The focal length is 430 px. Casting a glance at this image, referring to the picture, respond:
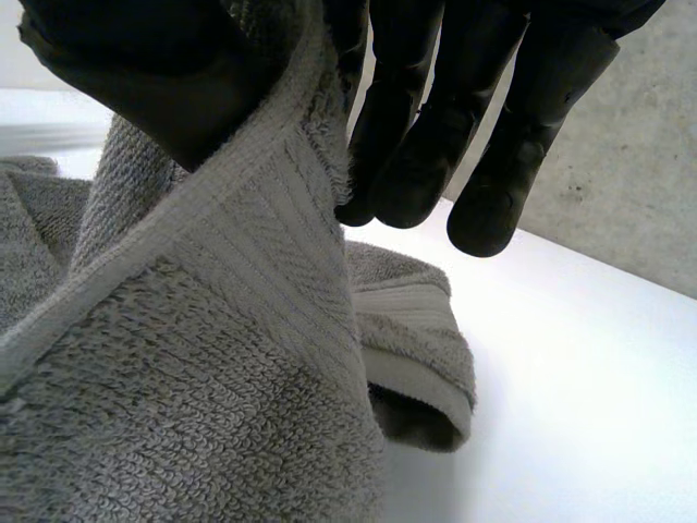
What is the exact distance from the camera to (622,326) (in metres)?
0.419

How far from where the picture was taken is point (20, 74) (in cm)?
65.8

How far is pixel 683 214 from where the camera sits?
502mm

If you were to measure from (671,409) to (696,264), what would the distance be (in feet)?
0.882

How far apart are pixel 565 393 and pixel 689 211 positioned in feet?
1.092

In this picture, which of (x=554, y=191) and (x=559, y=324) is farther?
(x=554, y=191)

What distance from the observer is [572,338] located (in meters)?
0.384

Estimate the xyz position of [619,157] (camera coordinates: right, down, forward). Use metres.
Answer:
(0.335, -0.123, 0.519)

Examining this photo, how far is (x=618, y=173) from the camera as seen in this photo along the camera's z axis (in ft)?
1.719

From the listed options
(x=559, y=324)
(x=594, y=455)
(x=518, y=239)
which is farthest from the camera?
(x=518, y=239)

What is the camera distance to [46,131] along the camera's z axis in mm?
500

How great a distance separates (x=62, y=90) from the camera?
69.1 cm

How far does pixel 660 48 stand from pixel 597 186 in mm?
160

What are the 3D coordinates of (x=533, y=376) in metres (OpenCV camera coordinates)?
(0.146, 0.092, 0.332)

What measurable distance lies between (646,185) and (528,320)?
273 mm

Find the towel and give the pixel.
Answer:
(196,381)

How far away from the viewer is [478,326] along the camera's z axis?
14.22 inches

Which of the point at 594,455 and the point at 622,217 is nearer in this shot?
the point at 594,455
